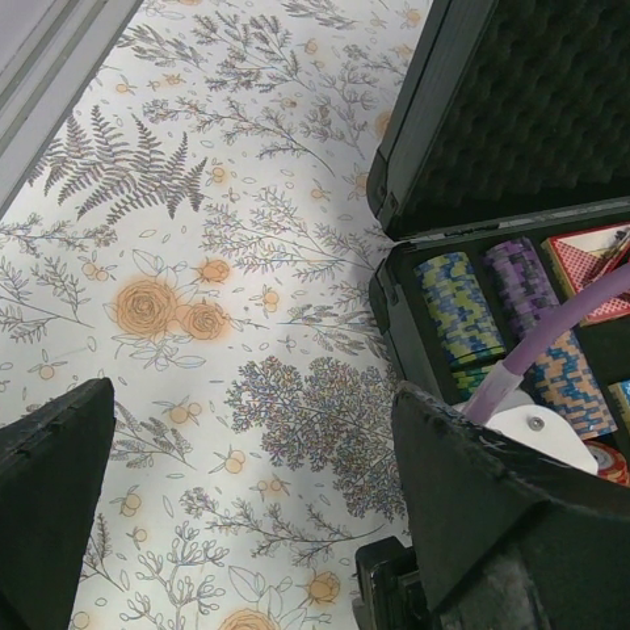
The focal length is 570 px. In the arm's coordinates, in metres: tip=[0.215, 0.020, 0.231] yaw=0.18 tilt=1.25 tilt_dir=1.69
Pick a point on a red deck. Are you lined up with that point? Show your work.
Red deck: pixel (605, 256)
Going straight down, the gripper lands at: (196, 478)
Offset right in the picture ≈ 0.277 m
Offset up in the picture ≈ 0.149 m
Picture right, in the arm's axes = (cos(yaw), sin(yaw)) = (cos(0.18), sin(0.18)) = (0.984, 0.179)
Picture up, in the arm's axes = (-sin(yaw), cos(yaw)) = (-0.179, 0.984)
Move = offset right × picture right + offset up × picture up = 0.277 × (0.984, 0.179) + 0.149 × (-0.179, 0.984) = (0.246, 0.196) m
Target = tip + move = (0.215, 0.020) + (0.246, 0.196) = (0.461, 0.216) m
Distance to move = √(0.246² + 0.196²) = 0.315 m
Lined up (within 0.02 m)? 0.315 ≥ 0.02, so no
